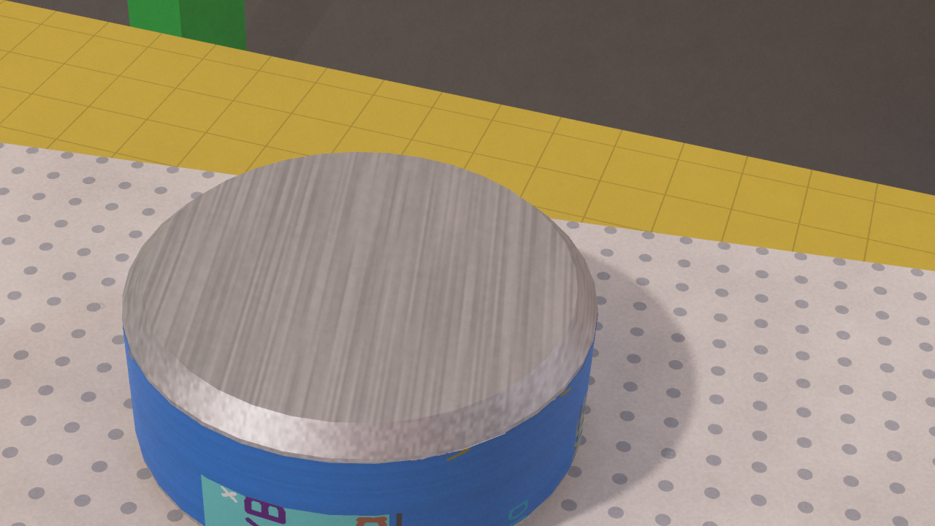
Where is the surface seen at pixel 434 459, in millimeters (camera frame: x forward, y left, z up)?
(239, 5, -31)

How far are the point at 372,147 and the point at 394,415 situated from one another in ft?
0.449

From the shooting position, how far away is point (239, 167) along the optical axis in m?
0.354

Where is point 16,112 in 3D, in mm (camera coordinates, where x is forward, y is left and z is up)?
(368, 111, 37)

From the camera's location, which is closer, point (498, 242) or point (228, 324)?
point (228, 324)

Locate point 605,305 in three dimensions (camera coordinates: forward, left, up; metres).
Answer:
(0.318, -0.029, -0.009)

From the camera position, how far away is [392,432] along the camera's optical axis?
0.776 feet

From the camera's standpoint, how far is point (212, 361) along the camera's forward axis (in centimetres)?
24.6

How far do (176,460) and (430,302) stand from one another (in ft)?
0.167

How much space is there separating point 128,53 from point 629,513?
19.8cm

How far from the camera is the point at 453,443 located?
239 millimetres

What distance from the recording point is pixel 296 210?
0.280 meters

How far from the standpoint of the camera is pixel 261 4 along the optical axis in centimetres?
179.0

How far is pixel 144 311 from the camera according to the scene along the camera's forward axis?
255mm

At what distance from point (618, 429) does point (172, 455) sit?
0.087m

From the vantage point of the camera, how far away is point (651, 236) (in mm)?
338

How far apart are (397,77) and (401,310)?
4.701 ft

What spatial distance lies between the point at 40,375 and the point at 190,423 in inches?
2.45

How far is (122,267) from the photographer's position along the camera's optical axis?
320 mm

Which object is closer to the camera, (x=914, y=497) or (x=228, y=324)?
(x=228, y=324)
